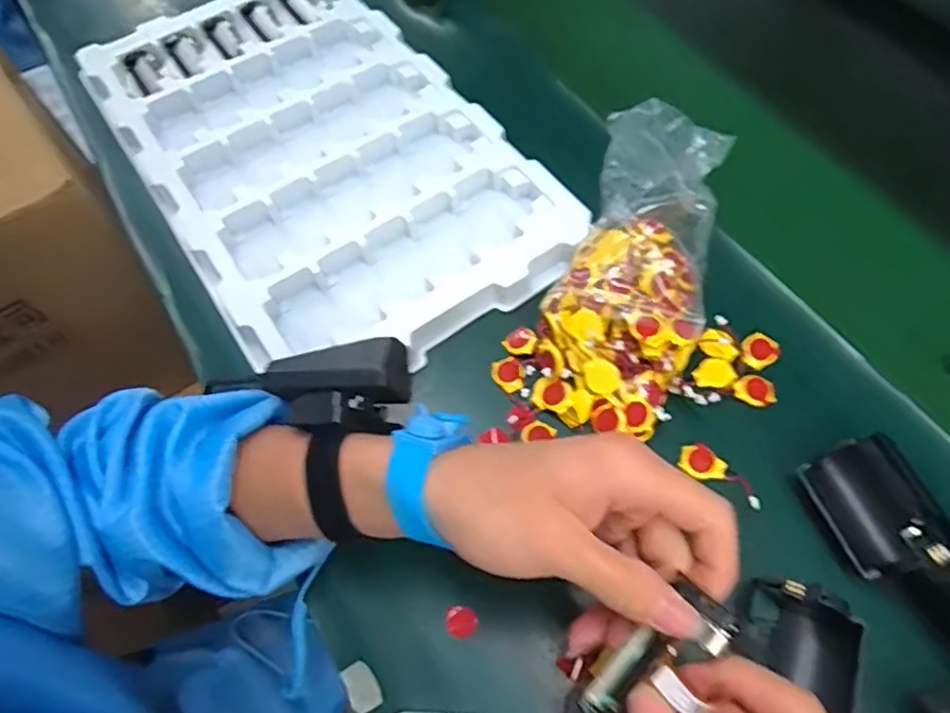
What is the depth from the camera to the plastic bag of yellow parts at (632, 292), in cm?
40.7
